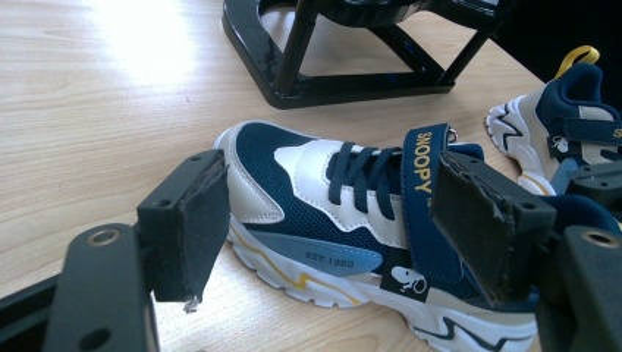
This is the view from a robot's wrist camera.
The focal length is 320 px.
the navy sneaker seen at (345, 220)–the rack seen at (352, 66) distance: 10.1 inches
distance camera to the navy sneaker seen at (345, 220): 6.4 inches
depth excess of the point at (57, 140) over the point at (13, 223): 1.4 inches
the rack seen at (352, 66) distance from viewpoint: 14.5 inches
sensor-to-point at (522, 141) distance: 13.4 inches
the point at (233, 71) camera distance: 11.4 inches
the point at (602, 204) distance to camera: 6.3 inches
